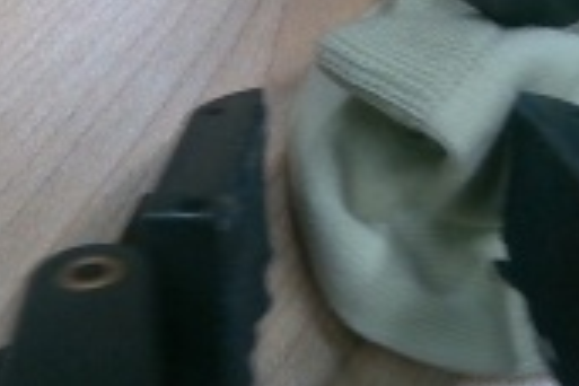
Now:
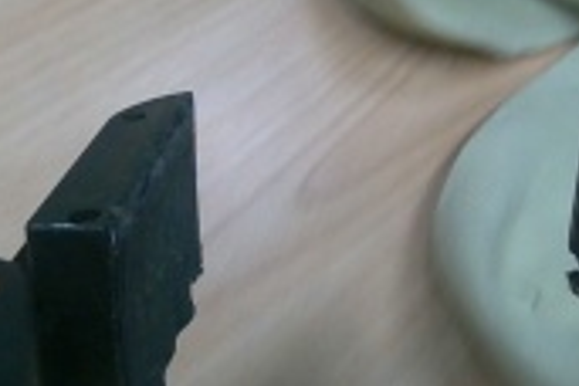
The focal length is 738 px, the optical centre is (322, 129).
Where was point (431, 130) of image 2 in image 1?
hidden
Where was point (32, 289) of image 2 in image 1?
on the gripper
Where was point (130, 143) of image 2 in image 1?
on the gripper
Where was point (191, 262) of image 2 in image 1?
on the gripper
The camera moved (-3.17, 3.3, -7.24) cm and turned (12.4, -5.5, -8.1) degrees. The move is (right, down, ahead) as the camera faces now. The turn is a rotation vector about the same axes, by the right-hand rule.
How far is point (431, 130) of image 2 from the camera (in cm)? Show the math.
In image 1: hidden, so can't triangulate
Depth ≈ 18.0 cm
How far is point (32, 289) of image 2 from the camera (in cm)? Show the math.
In image 1: it moves with the camera, so can't triangulate
Depth ≈ 7.0 cm
